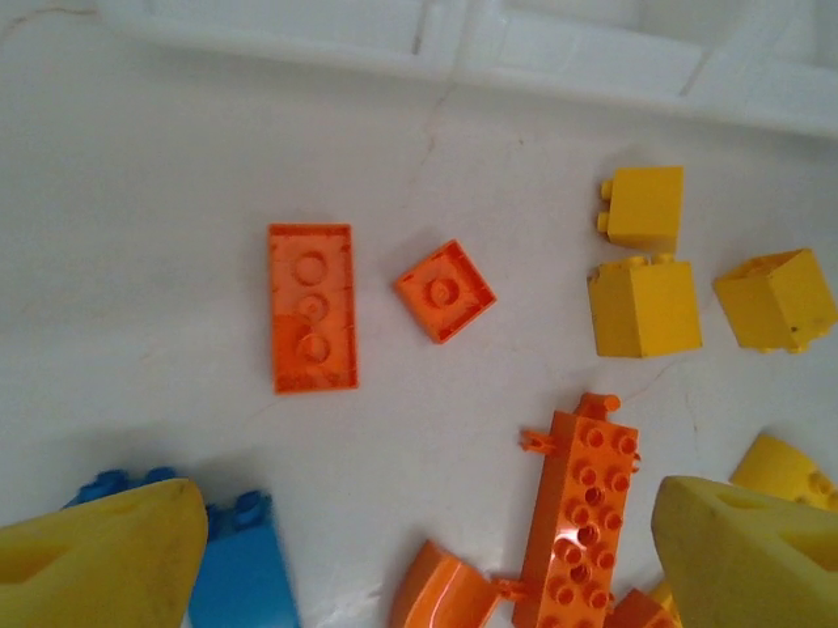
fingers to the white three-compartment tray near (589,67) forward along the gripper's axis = 159 millimetres.
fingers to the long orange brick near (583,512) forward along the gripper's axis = 87 millimetres.
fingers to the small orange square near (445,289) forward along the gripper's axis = 129 millimetres.
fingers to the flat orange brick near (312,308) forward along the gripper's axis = 107 millimetres.
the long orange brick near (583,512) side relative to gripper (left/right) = Right.
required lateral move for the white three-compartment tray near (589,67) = Right.
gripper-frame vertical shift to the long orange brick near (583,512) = Down 95 millimetres.
